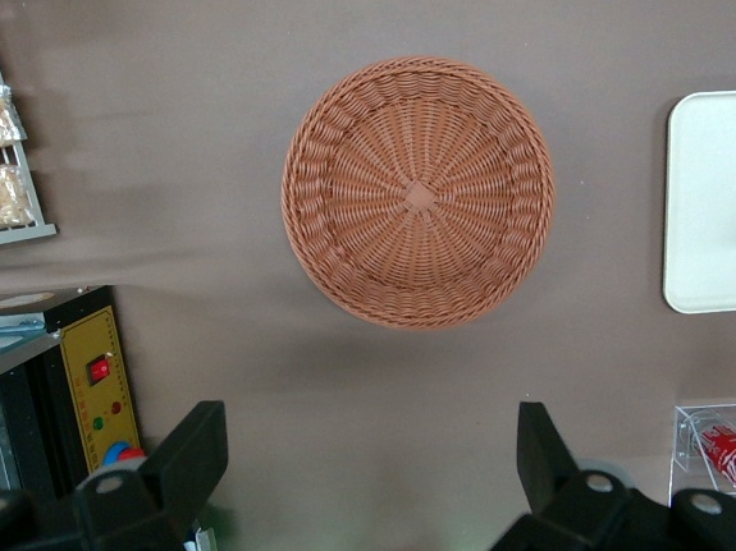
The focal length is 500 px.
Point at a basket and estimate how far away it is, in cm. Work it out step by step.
Position in the image: (419, 187)
Endpoints: (417, 56), (417, 327)
Size in pixels = 327 − 56 = 271 px
Real size ≈ 29.1 cm
Depth = focal length × real size ÷ size in pixels = 500 × 29.1 ÷ 271 = 53.7 cm
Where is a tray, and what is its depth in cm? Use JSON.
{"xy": [735, 257], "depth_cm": 61.2}
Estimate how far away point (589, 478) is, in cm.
10.5
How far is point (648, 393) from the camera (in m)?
0.642
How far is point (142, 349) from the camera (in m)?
0.614
